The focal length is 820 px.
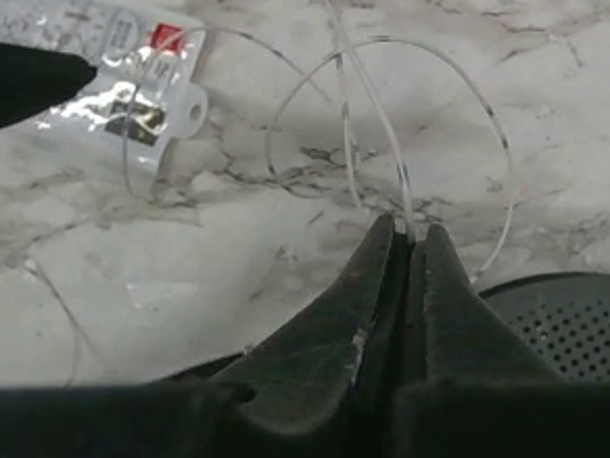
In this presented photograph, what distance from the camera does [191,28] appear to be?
38.8 cm

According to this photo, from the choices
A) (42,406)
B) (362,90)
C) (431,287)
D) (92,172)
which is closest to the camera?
(42,406)

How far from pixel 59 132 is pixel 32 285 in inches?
2.79

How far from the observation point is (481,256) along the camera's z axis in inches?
14.25

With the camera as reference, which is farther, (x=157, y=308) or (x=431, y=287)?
(x=157, y=308)

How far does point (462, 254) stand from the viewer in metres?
0.36

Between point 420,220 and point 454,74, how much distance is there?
6.9 cm

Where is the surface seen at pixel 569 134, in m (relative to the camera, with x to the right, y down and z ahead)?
(0.119, -0.042, 0.355)

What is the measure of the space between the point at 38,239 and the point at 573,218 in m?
0.24

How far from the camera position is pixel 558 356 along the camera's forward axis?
11.51 inches

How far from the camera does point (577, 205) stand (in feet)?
1.16

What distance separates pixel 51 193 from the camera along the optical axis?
405mm

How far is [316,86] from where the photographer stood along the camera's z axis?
1.247ft

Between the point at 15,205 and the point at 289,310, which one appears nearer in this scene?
the point at 289,310

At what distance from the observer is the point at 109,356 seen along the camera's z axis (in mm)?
396

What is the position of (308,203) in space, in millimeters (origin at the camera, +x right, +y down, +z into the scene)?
(2, -12, 379)

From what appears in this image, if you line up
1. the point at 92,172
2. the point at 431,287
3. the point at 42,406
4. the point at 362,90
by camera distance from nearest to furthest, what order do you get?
the point at 42,406 → the point at 431,287 → the point at 362,90 → the point at 92,172

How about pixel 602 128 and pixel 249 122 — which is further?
pixel 249 122

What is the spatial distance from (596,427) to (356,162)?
345mm

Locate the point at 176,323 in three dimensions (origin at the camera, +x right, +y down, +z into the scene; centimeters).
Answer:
(-5.6, 4.1, 39.0)

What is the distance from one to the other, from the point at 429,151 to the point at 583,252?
8.3 cm

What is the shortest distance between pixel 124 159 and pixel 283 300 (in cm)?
9.8

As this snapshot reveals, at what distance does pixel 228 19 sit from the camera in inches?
15.34
